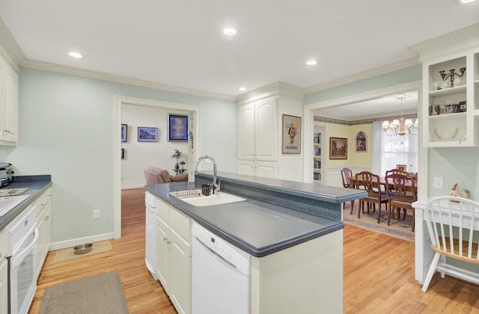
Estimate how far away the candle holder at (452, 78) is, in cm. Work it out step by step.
Endpoints: (438, 73), (466, 69)
Actual size ≈ 28.6 cm
Size in pixels = √((466 − 438)² + (73 − 69)²) = 28 px
Focal length ≈ 230 px
Distance from the camera = focal length × actual size ÷ size in pixels = 230 × 28.6 ÷ 28 = 234.9 cm
